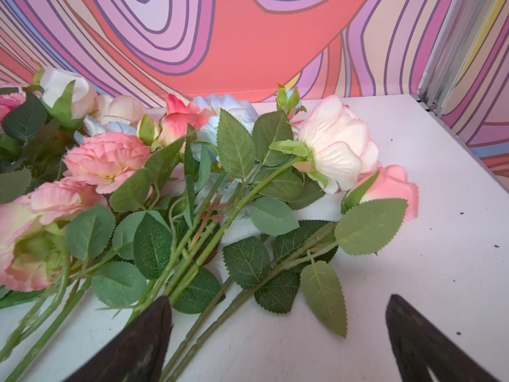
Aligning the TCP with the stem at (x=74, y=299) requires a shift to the left.
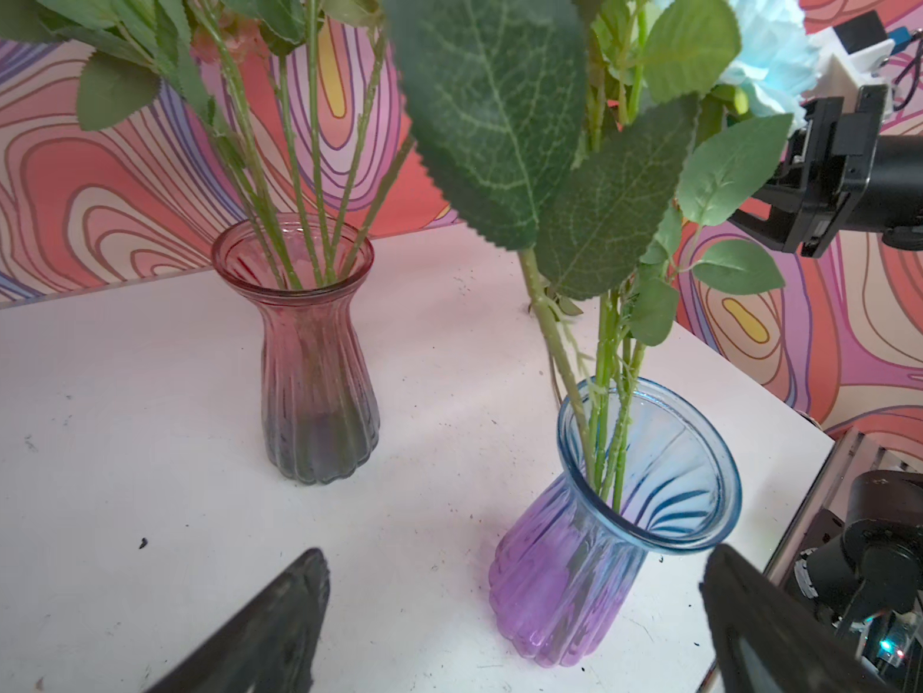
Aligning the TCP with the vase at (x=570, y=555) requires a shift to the right.
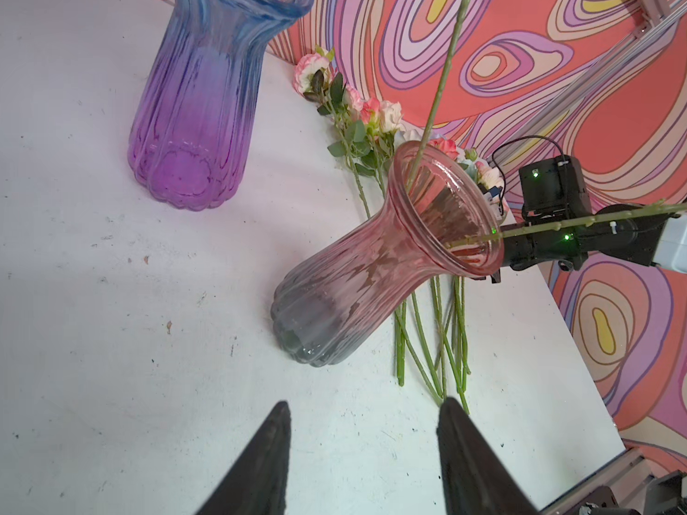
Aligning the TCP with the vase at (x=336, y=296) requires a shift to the left.
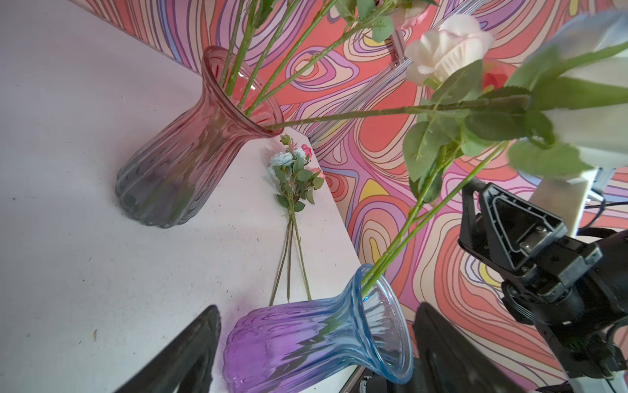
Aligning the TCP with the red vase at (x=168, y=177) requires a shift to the left.
